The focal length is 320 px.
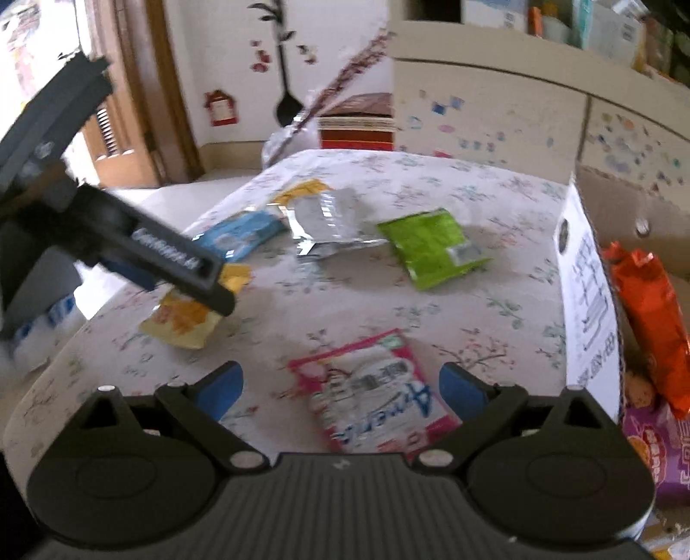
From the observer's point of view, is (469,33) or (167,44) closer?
(469,33)

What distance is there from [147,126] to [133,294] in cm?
121.9

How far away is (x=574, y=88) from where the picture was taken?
0.850 feet

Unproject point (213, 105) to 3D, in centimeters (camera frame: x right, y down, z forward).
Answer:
(-51.1, -73.8, 105.4)

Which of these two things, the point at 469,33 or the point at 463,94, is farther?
the point at 463,94

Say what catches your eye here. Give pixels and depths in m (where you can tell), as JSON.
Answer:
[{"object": "cardboard box", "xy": [591, 302], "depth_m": 0.149}, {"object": "purple bag", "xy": [656, 452]}, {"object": "pink packet", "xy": [371, 392], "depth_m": 0.170}, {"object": "orange bag", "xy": [651, 315]}]

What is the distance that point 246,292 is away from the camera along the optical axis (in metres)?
0.252

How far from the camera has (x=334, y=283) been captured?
0.250 m

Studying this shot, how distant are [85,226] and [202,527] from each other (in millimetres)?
134

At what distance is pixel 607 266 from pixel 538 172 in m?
0.296

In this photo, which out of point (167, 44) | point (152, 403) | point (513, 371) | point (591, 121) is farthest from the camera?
point (167, 44)

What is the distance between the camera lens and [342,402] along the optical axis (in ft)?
0.564

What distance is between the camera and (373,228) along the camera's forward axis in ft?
0.986

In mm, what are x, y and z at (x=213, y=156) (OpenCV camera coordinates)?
(-553, -577, 1223)

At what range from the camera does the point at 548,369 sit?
0.174m

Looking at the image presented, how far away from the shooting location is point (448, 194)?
341 mm

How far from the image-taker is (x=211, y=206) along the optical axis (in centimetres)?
100.4

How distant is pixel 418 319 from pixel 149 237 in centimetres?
17.2
